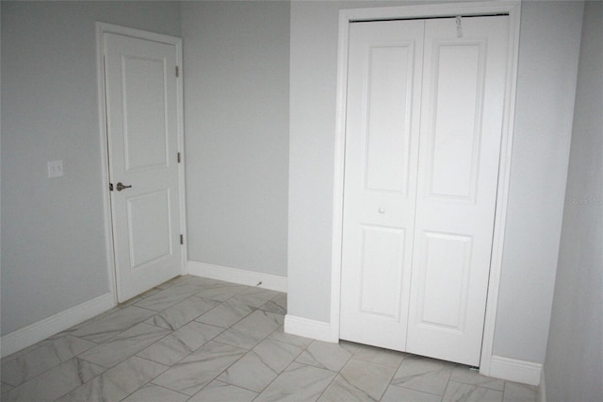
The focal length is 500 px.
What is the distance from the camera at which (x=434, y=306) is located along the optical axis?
2.97 meters

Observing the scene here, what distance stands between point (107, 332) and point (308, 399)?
1.53 m

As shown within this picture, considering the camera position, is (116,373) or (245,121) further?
(245,121)

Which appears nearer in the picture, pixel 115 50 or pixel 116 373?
pixel 116 373

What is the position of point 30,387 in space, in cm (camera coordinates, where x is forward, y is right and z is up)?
(269, -146, -101)

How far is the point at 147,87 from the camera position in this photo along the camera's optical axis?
3855 mm

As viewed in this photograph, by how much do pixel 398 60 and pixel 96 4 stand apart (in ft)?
6.80

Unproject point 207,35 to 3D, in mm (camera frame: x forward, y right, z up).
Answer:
(4078, -769, 1356)

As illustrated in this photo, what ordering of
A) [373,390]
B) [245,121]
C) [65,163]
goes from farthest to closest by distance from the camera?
[245,121] > [65,163] > [373,390]

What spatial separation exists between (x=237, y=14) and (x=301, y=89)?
1.28m

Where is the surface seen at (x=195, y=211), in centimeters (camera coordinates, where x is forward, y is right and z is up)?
(439, -94, -10)

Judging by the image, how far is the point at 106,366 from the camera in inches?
115

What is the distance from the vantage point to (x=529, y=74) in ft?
8.44

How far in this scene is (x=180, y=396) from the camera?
103 inches

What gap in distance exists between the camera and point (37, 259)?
3.13 m

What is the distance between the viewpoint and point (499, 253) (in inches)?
109

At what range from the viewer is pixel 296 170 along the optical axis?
10.4 ft

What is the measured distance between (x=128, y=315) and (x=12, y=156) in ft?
4.46

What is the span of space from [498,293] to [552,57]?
1.29m

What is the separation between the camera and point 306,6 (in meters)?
2.98

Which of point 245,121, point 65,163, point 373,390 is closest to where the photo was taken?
point 373,390

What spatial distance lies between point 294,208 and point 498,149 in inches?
50.4
